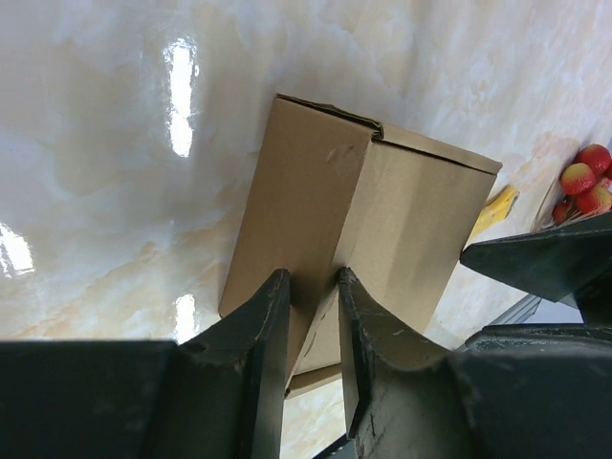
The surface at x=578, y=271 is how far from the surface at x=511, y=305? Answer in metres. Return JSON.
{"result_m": 0.490}
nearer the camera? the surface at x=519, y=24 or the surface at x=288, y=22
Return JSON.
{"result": "surface at x=288, y=22"}
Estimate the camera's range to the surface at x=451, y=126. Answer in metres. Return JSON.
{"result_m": 0.258}
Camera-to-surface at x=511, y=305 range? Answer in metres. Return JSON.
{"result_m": 0.625}
